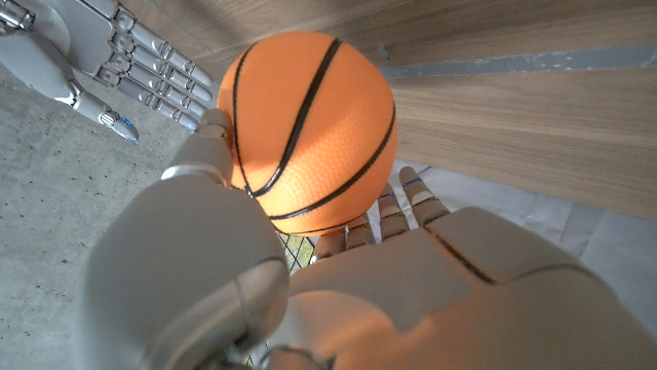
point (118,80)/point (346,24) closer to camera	Point (346,24)
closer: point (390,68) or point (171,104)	Point (390,68)
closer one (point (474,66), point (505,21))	Point (505,21)
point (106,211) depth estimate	0.637 metres
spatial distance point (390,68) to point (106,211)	0.799 metres
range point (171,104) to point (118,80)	0.056 metres
